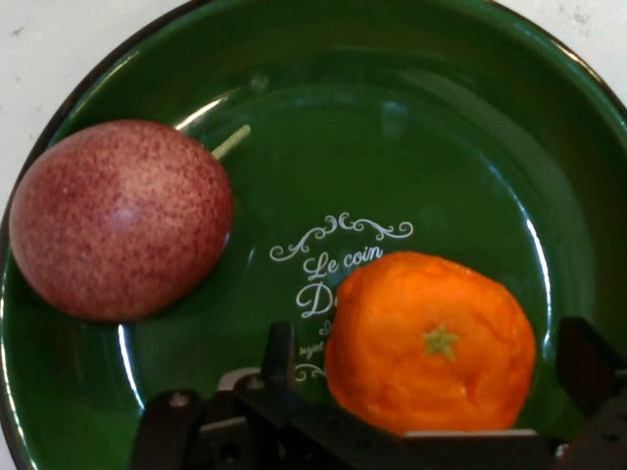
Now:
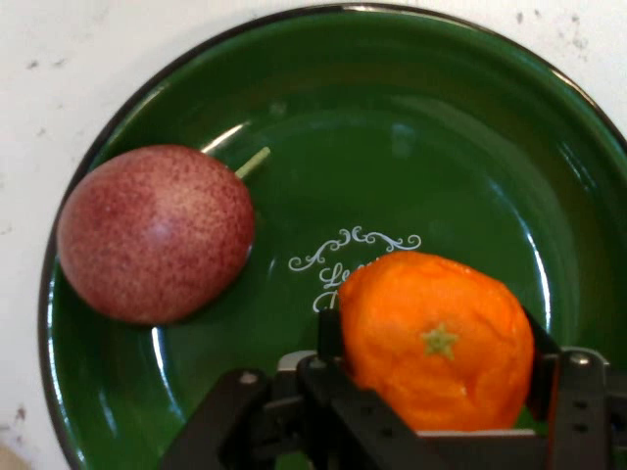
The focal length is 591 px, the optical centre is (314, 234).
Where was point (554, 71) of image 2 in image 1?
[558, 45]
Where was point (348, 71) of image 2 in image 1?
[335, 43]
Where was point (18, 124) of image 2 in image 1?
out of view
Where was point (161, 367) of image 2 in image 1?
[127, 368]
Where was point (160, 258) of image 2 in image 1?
[125, 247]
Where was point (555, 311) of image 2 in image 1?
[556, 304]
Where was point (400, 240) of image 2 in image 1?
[390, 228]
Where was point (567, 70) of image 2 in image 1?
[570, 45]
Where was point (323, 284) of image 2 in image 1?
[307, 275]
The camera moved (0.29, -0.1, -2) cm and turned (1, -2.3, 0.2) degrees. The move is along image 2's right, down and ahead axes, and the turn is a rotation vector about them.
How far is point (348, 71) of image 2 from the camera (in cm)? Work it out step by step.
In image 1: (335, 43)
Lens distortion: small
With the camera's turn undone = (335, 43) rotated by (-1, 2.3, -0.2) degrees = (358, 54)
Parallax in y = 54 − 71 = -17 px
Pixels from centre = 54 − 234 = -180 px
Depth = (focal length × move down − pixels from centre × move ahead) ÷ parallax = (591 × (-0.1) − (-180) × (-2)) ÷ (-17) = (-59.1 − 360) ÷ (-17) = -419.1 ÷ (-17) = 24.7 cm
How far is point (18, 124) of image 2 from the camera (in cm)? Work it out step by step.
In image 1: out of view, so can't triangulate
Depth by eye ≈ 25.5 cm
